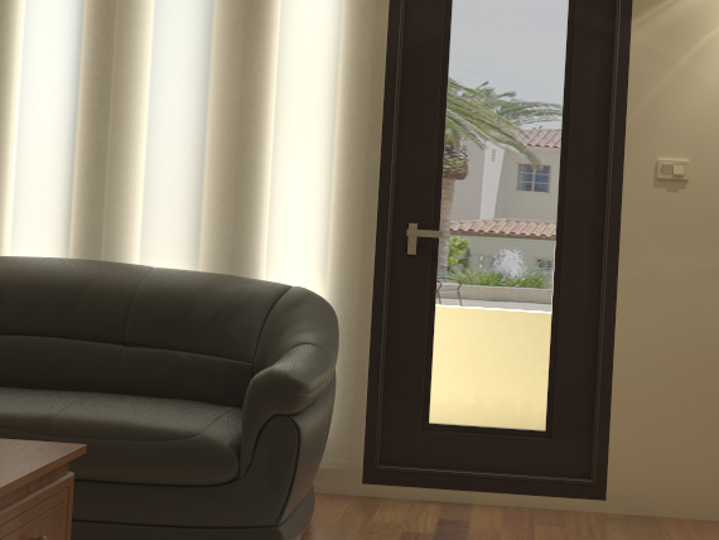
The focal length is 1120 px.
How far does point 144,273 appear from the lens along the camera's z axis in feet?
14.8

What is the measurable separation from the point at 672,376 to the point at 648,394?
12cm

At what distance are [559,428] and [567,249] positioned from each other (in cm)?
74

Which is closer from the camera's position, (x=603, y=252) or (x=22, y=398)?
(x=22, y=398)

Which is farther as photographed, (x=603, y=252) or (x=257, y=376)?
(x=603, y=252)

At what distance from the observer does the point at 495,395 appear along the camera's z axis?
469 centimetres

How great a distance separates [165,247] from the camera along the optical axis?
4790 mm

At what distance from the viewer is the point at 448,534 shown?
13.8 ft

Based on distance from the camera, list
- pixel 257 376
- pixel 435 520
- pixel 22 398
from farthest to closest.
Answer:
pixel 435 520 → pixel 22 398 → pixel 257 376

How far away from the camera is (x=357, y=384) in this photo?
470 cm

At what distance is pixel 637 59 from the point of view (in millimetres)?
4500

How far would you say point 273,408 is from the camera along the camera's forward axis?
3.69m

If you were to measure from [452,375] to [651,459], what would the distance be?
2.92ft

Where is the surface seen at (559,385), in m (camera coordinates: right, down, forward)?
(0.83, 0.48, 4.62)

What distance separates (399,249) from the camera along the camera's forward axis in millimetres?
4691

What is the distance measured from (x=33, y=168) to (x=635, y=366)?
2.66 m

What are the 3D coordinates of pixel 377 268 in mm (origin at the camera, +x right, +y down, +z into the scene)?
(79, -9, 4687)

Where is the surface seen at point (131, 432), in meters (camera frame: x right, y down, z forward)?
(-0.74, 0.53, 3.76)

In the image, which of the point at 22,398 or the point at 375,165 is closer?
the point at 22,398

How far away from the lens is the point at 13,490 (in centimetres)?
278

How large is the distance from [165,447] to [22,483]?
0.93 m

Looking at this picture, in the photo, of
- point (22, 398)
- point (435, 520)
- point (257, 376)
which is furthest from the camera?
point (435, 520)

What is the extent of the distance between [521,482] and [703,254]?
1.20 metres
